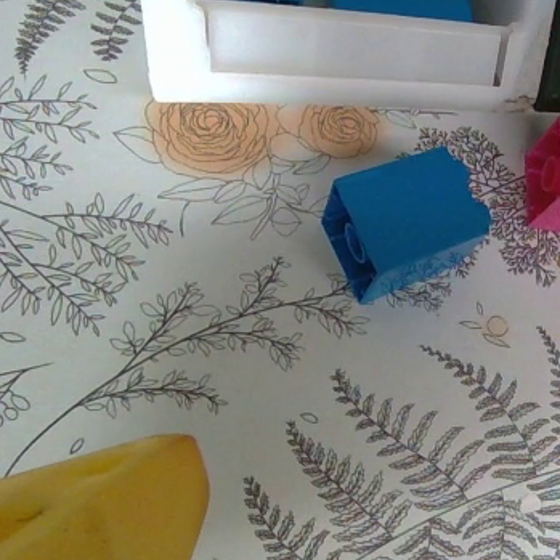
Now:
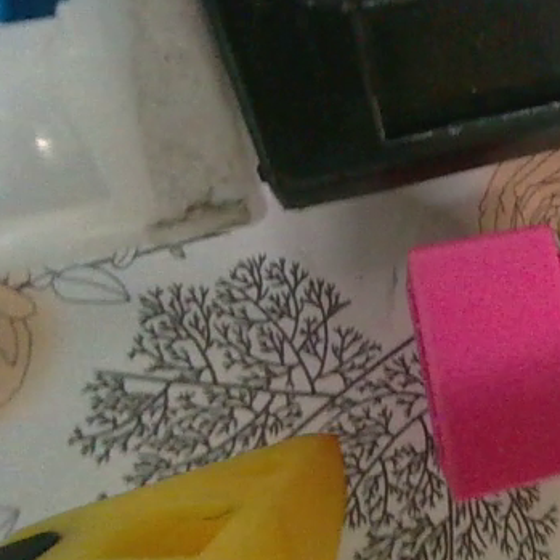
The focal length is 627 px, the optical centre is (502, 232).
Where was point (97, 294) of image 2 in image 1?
[403, 121]
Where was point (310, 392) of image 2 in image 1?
[485, 184]
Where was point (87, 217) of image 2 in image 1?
[479, 69]
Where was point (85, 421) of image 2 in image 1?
hidden
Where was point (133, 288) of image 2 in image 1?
[417, 124]
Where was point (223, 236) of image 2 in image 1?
[457, 115]
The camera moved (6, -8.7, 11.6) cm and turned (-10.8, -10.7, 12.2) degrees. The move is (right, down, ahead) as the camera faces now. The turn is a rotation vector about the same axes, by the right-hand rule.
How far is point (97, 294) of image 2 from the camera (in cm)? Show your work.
In image 1: (403, 121)
Lens distortion: too large to triangulate
Depth ~ 10.1 cm
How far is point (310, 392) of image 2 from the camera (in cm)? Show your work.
In image 1: (485, 184)
Lens distortion: small
Corrected for the turn = (485, 184) rotated by (10.8, 10.7, -12.2) degrees = (580, 53)
Parallax in y = 53 - 392 = -339 px
Pixels from centre = 53 - 232 = -179 px
Depth = (focal length * move down - pixels from centre * move ahead) / parallax = (627 * (-8.7) - (-179) * 11.6) / (-339) = (-5454.9 - (-2076.4)) / (-339) = -3378.5 / (-339) = 10.0 cm
